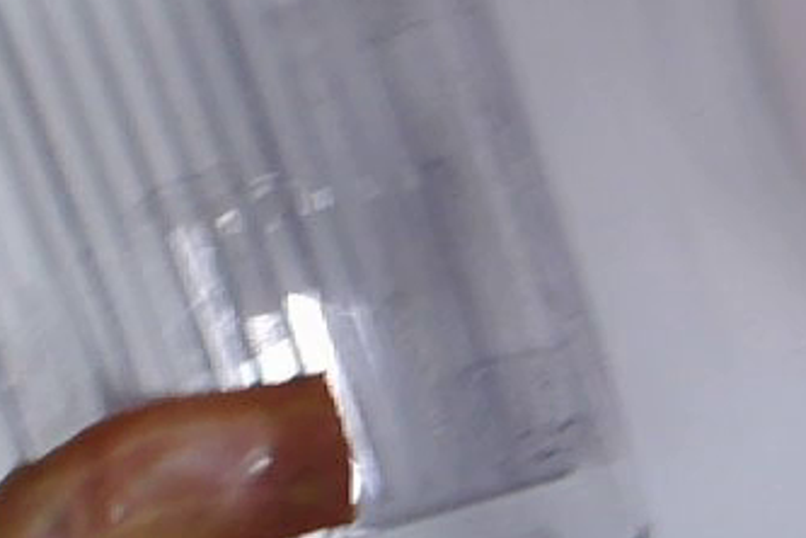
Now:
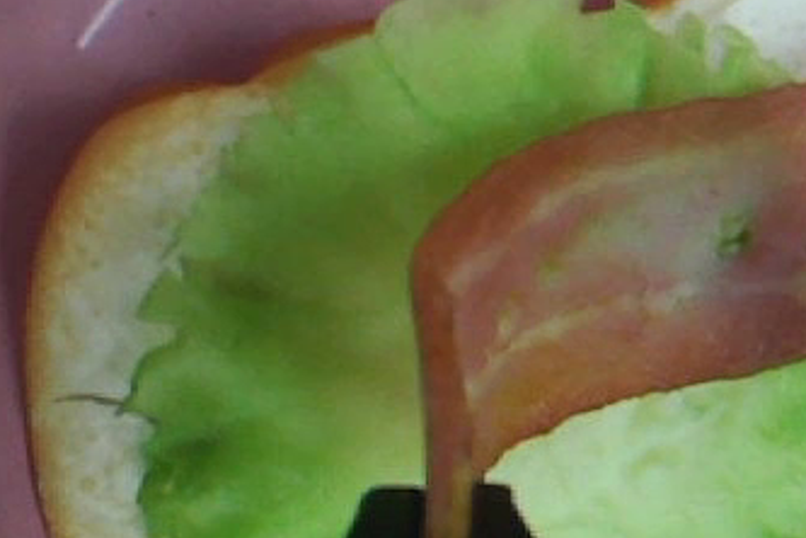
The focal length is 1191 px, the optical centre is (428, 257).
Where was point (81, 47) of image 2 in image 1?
out of view
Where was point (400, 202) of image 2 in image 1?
out of view
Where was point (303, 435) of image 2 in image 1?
out of view
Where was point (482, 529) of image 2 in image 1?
on the gripper
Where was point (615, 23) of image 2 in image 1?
out of view
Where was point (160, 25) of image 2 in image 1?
out of view
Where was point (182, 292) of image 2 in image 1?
out of view
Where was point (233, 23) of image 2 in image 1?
out of view
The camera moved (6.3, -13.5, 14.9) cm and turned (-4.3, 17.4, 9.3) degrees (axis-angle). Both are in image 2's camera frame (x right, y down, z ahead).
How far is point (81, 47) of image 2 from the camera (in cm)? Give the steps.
In image 1: out of view, so can't triangulate
Depth by eye: about 15.8 cm
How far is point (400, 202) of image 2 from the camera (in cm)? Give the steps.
In image 1: out of view, so can't triangulate
Depth by eye: about 15.8 cm
